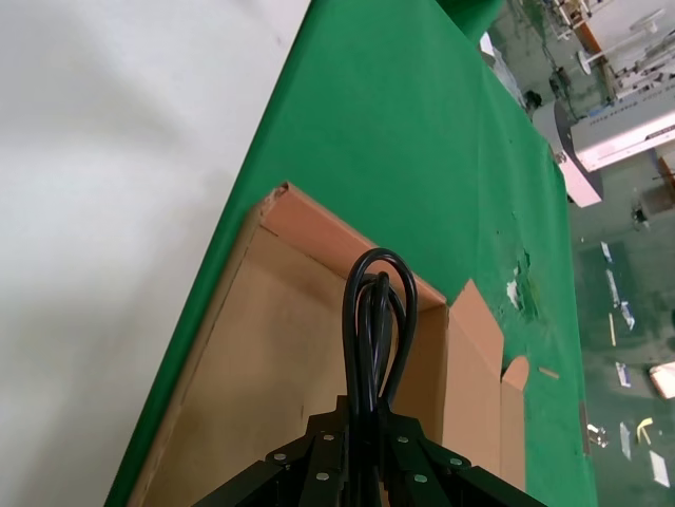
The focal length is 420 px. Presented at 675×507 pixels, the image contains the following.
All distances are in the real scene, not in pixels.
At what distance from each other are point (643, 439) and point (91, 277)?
3.678 metres

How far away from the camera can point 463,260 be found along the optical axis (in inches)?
19.37

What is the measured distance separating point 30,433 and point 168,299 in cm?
9.0

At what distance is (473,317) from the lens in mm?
389

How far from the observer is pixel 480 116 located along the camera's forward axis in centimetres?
65.2

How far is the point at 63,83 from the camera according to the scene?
0.785 feet

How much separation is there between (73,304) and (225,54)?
22.7 cm

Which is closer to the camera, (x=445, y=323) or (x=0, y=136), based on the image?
(x=0, y=136)

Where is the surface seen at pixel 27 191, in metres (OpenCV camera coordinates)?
(-0.161, -0.033, 0.212)

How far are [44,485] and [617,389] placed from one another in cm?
343.3

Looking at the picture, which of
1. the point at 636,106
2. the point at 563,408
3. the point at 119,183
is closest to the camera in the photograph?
the point at 119,183

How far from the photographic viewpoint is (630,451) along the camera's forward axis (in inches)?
103.62

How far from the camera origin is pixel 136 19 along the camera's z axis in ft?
0.935

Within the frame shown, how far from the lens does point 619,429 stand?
2.618 metres

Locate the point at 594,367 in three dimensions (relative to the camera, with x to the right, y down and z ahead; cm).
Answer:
(164.7, 71.6, 264.9)

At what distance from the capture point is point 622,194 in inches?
186.24

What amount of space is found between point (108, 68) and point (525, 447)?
536 mm

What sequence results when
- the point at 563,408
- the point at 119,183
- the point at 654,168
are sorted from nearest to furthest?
the point at 119,183
the point at 563,408
the point at 654,168

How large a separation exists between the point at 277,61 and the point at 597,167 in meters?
2.940

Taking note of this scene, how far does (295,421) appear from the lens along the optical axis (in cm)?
28.3

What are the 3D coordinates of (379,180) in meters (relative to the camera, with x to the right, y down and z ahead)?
(0.040, -0.078, 0.425)

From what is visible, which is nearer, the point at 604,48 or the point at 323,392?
the point at 323,392

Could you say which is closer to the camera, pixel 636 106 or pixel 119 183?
pixel 119 183
